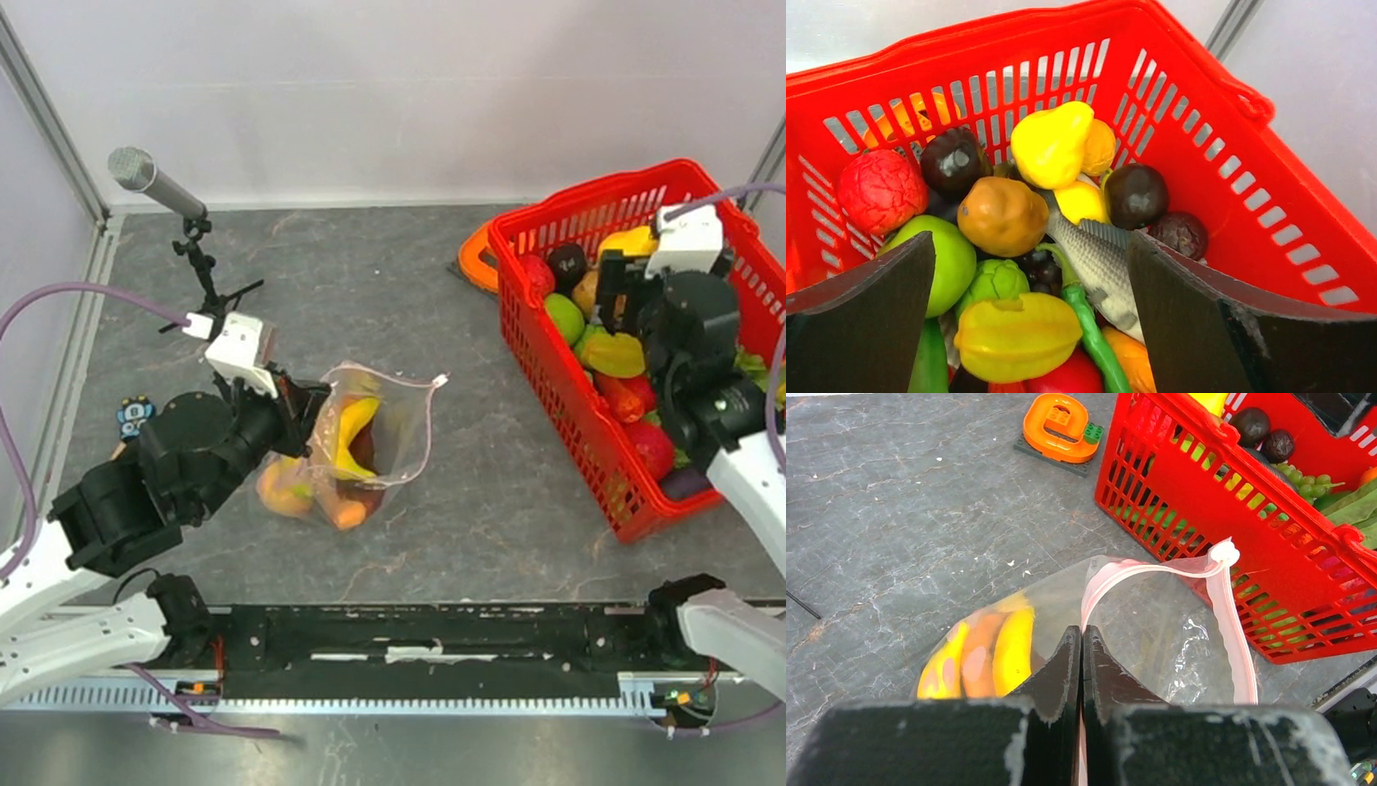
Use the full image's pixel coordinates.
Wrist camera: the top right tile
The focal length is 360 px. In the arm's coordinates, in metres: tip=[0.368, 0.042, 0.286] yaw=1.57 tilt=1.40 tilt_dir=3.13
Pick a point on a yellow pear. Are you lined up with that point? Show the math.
Yellow pear: pixel (1049, 146)
Going straight down, the gripper lands at: (1022, 304)
Offset right in the image: about 0.022 m
Offset up in the image: about 0.133 m
Image right, in the arm's axes = (cos(yaw), sin(yaw)) = (cos(1.57), sin(1.57)) = (0.001, 1.000)
Image up, in the arm's axes = (-sin(yaw), cos(yaw)) = (-1.000, 0.001)
Move = offset right * image right + offset up * image up = 0.022 * (0.001, 1.000) + 0.133 * (-1.000, 0.001) = (-0.133, 0.022) m
Target = tip + move = (0.368, 0.042) + (-0.133, 0.022) = (0.235, 0.064) m
Length of the move = sqrt((-0.133)^2 + 0.022^2) = 0.135 m
Lined up (within 0.02 m)? 0.135 >= 0.02, so no
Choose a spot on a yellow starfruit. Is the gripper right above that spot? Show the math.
Yellow starfruit: pixel (1017, 336)
Going straight down, the gripper lands at: (1022, 304)
Offset right in the image: about -0.003 m
Offset up in the image: about -0.023 m
Image right, in the arm's axes = (cos(yaw), sin(yaw)) = (cos(1.57), sin(1.57)) = (0.001, 1.000)
Image up, in the arm's axes = (-sin(yaw), cos(yaw)) = (-1.000, 0.001)
Move = offset right * image right + offset up * image up = -0.003 * (0.001, 1.000) + (-0.023) * (-1.000, 0.001) = (0.023, -0.003) m
Target = tip + move = (0.368, 0.042) + (0.023, -0.003) = (0.391, 0.039) m
Length of the move = sqrt(0.023^2 + (-0.003)^2) = 0.023 m
Lined up (within 0.02 m)? 0.023 >= 0.02, so no
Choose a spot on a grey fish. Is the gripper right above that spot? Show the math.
Grey fish: pixel (1094, 266)
Going straight down, the gripper lands at: (1022, 304)
Offset right in the image: about 0.065 m
Offset up in the image: about 0.041 m
Image right, in the arm's axes = (cos(yaw), sin(yaw)) = (cos(1.57), sin(1.57)) = (0.001, 1.000)
Image up, in the arm's axes = (-sin(yaw), cos(yaw)) = (-1.000, 0.001)
Move = offset right * image right + offset up * image up = 0.065 * (0.001, 1.000) + 0.041 * (-1.000, 0.001) = (-0.041, 0.065) m
Target = tip + move = (0.368, 0.042) + (-0.041, 0.065) = (0.327, 0.107) m
Length of the move = sqrt((-0.041)^2 + 0.065^2) = 0.077 m
Lined up (within 0.02 m)? 0.077 >= 0.02, so no
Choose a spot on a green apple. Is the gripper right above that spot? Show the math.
Green apple: pixel (947, 258)
Going straight down, the gripper lands at: (1022, 304)
Offset right in the image: about -0.056 m
Offset up in the image: about 0.032 m
Image right, in the arm's axes = (cos(yaw), sin(yaw)) = (cos(1.57), sin(1.57)) = (0.001, 1.000)
Image up, in the arm's axes = (-sin(yaw), cos(yaw)) = (-1.000, 0.001)
Move = offset right * image right + offset up * image up = -0.056 * (0.001, 1.000) + 0.032 * (-1.000, 0.001) = (-0.032, -0.056) m
Target = tip + move = (0.368, 0.042) + (-0.032, -0.056) = (0.336, -0.014) m
Length of the move = sqrt((-0.032)^2 + (-0.056)^2) = 0.064 m
Lined up (within 0.02 m)? 0.064 >= 0.02, so no
